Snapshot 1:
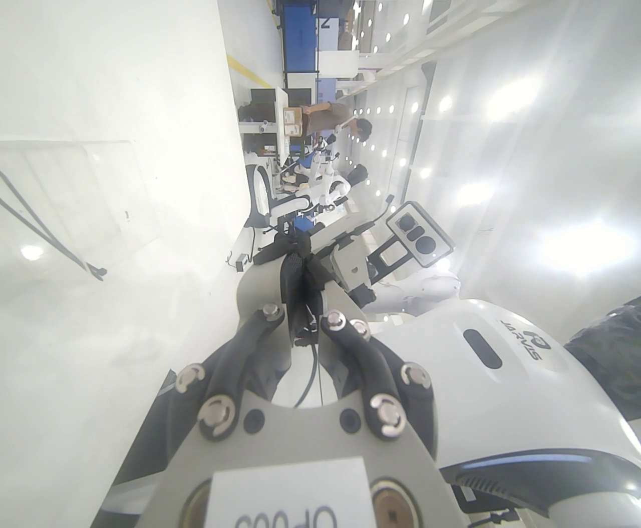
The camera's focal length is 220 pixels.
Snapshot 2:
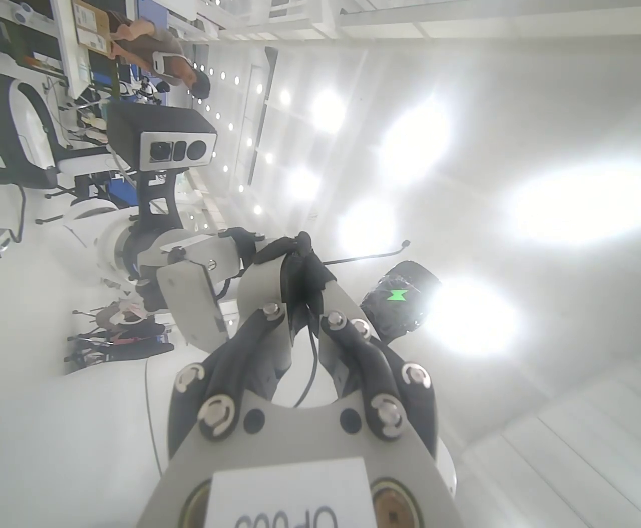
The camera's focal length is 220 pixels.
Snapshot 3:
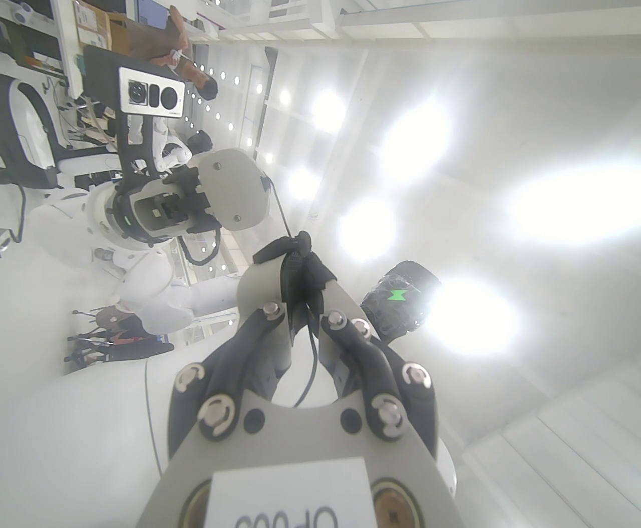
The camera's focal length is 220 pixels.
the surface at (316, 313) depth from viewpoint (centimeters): 11.6
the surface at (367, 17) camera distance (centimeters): 224.3
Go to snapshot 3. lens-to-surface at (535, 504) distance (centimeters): 178.3
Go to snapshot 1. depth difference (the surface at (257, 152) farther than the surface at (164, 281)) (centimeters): 259.0
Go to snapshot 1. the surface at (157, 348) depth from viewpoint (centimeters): 29.3
